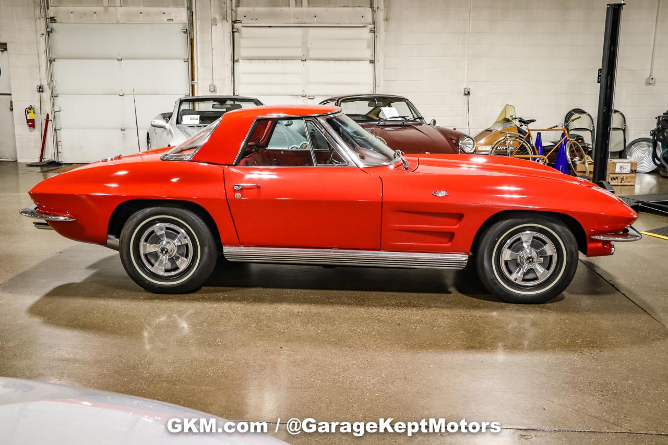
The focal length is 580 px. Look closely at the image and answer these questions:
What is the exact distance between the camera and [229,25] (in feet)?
42.5

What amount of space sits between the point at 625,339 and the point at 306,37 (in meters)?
11.0

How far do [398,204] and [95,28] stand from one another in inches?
459

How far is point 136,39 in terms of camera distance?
1317 cm

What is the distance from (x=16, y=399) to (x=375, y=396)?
174 cm

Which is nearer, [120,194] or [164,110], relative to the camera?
[120,194]

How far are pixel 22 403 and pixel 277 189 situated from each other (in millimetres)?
2734

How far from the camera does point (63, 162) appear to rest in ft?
44.5

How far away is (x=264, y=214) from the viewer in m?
4.11

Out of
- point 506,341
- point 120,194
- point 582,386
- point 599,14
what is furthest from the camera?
point 599,14

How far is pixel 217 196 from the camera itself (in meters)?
4.10

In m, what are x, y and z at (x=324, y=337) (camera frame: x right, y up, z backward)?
(-0.06, -0.71, -3.55)

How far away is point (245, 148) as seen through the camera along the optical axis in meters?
4.24

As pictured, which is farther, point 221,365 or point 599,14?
point 599,14

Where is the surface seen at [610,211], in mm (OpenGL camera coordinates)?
(1899, 79, -3961)

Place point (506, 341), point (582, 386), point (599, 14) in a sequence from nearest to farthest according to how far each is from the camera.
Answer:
point (582, 386)
point (506, 341)
point (599, 14)

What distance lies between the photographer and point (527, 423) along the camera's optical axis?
2.63 metres

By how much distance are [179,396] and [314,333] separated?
101 centimetres

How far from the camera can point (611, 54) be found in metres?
7.37

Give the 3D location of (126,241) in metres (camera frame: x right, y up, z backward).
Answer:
(-1.51, -0.14, -4.19)

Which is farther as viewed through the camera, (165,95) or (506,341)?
(165,95)

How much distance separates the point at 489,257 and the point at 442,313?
0.52 m

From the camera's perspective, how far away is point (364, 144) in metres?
4.38
